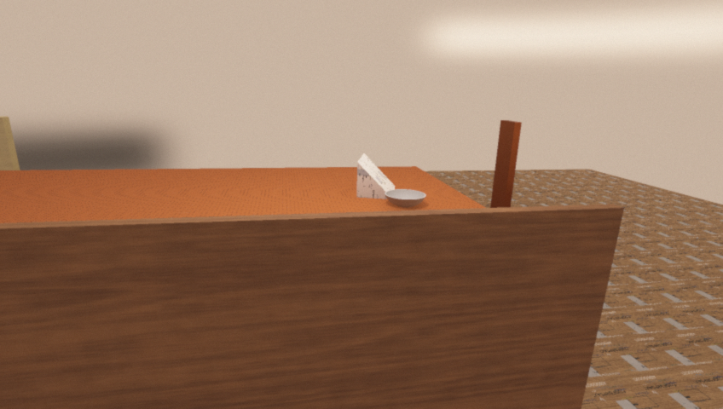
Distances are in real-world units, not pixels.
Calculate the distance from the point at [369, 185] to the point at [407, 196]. 4 inches
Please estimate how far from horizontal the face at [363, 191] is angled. 90 degrees
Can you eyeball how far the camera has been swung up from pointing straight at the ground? 74 degrees
